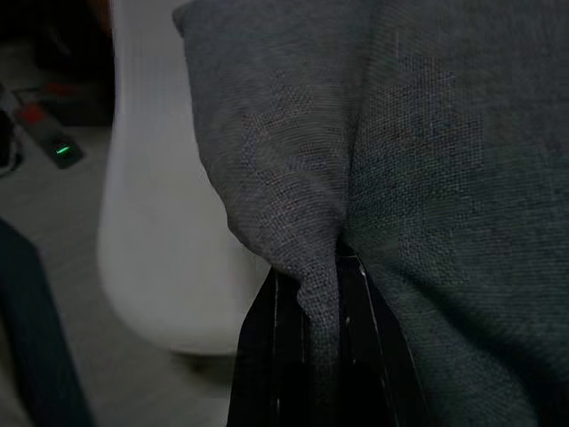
1. what depth is point x=553, y=283 at
About 3.0 inches
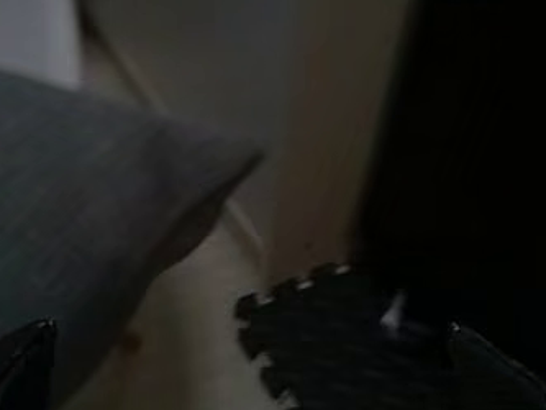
2. what depth is point x=507, y=364 at
About 3.9 inches
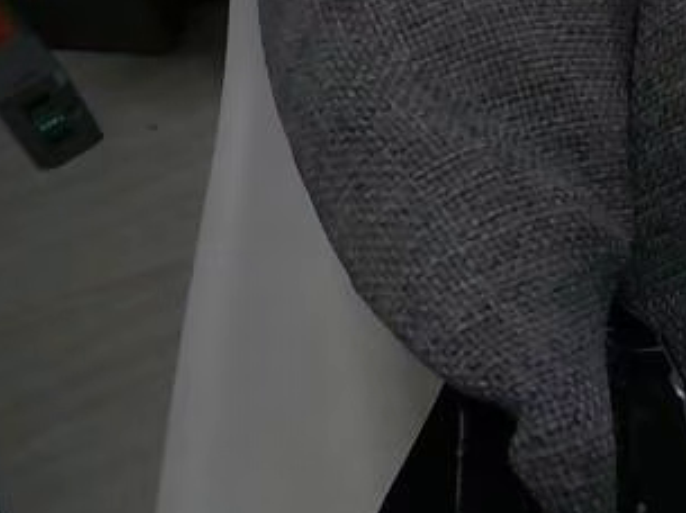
3. what depth is point x=313, y=149 at
About 3.7 inches
